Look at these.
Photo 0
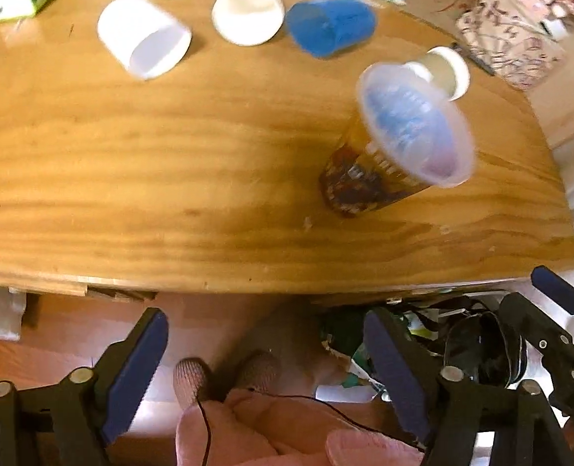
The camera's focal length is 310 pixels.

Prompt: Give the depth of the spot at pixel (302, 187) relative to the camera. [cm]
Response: 25.3cm.

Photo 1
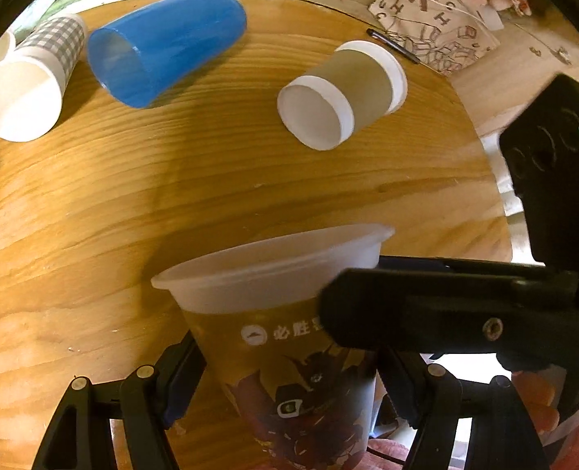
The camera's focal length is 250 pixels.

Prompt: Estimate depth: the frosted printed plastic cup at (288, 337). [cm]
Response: 6.2cm.

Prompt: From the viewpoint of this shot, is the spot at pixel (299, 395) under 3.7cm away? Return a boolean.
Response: False

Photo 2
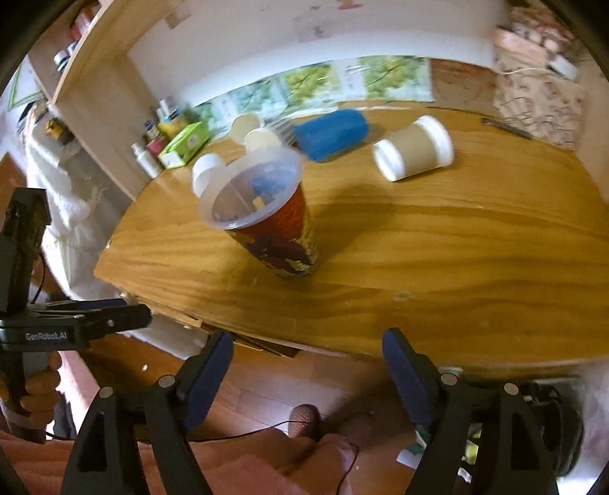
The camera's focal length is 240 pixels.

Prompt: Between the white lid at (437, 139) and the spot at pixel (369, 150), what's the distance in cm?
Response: 12.2cm.

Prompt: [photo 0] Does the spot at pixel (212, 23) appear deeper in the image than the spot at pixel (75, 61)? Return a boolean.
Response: True

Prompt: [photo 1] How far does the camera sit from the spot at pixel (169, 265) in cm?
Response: 12.5cm.

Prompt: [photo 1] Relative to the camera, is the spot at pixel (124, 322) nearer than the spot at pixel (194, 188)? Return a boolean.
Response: True

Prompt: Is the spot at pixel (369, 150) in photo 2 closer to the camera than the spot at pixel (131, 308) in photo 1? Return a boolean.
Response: False

